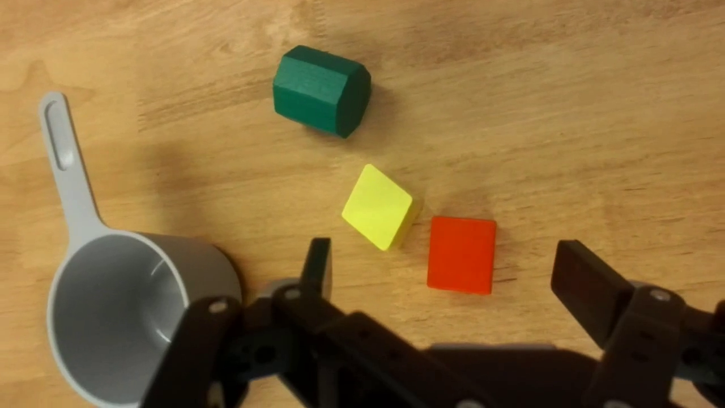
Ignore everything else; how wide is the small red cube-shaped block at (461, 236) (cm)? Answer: ~2.7 cm
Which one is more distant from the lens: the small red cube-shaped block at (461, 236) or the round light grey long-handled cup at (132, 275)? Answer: the round light grey long-handled cup
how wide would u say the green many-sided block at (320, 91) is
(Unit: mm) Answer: ~49 mm
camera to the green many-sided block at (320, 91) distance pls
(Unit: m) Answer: ~0.199 m
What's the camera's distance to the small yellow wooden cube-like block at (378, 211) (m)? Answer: ~0.191 m
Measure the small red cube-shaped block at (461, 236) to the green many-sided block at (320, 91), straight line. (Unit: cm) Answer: ~9.4 cm
